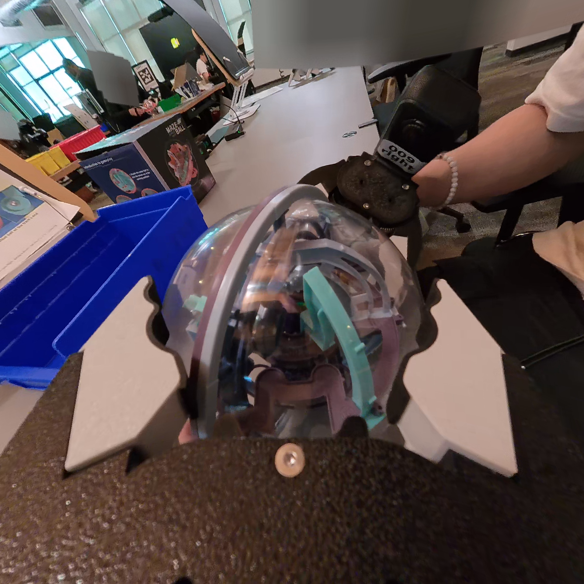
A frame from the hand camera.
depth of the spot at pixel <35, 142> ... 180 centimeters
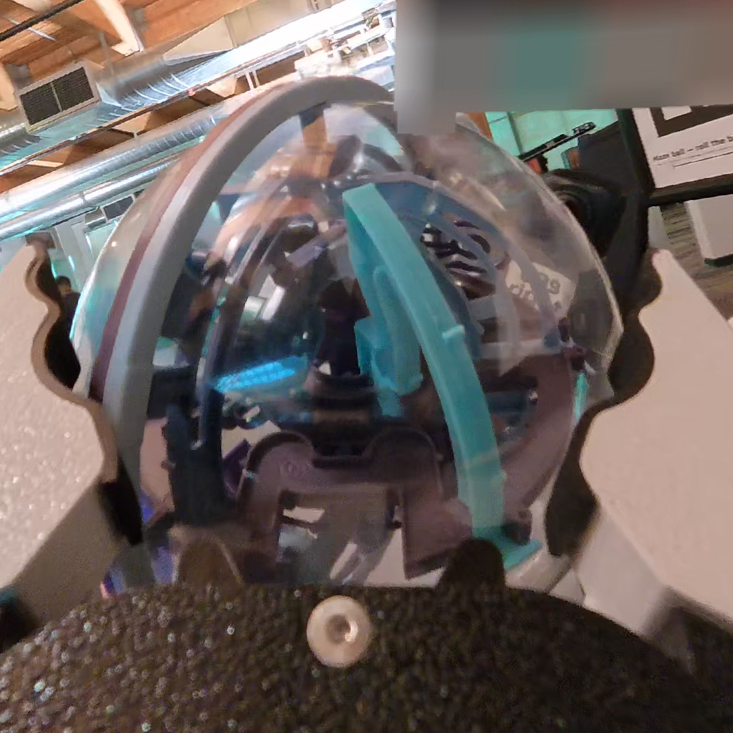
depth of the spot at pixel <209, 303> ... 11 centimeters
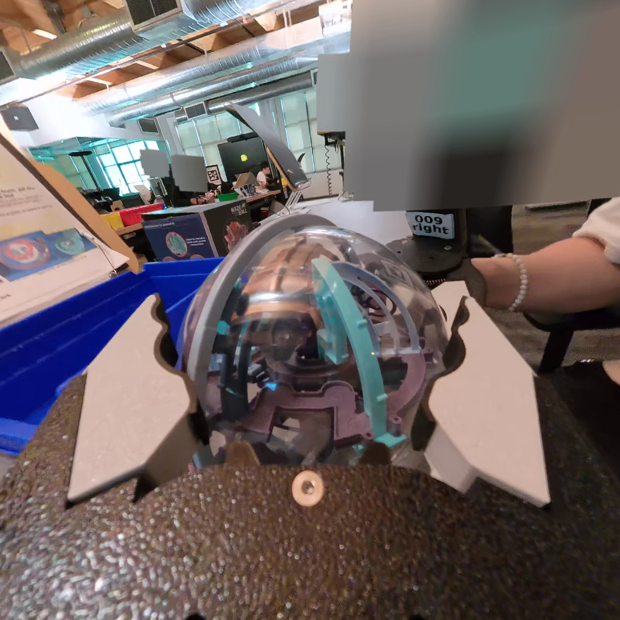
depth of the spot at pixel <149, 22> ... 287 centimeters
